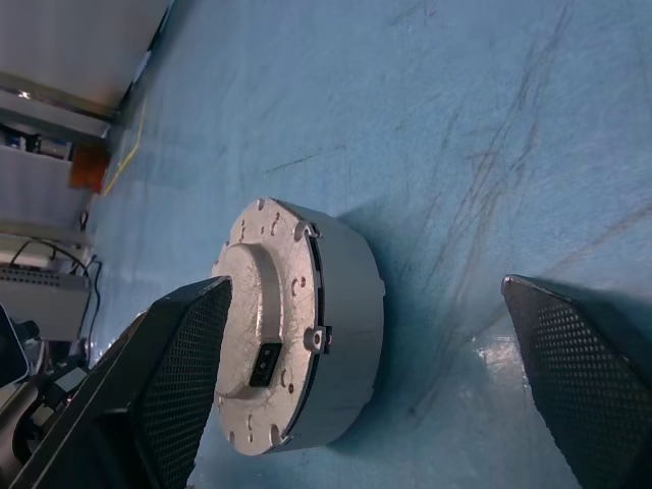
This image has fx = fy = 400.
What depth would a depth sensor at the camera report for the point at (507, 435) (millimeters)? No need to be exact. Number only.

103

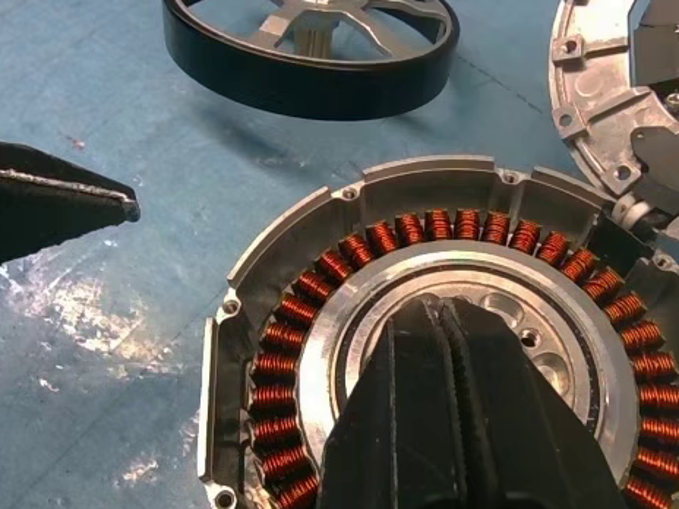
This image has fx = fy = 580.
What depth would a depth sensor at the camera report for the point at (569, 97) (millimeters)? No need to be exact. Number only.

128

